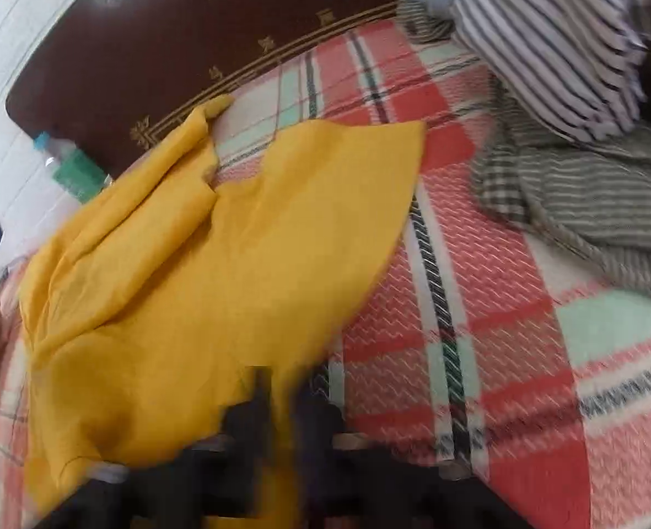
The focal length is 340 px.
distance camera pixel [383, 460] 65 millimetres
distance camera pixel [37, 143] 329 millimetres
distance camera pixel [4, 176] 416 millimetres
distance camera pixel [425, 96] 172 millimetres
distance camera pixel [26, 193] 455 millimetres
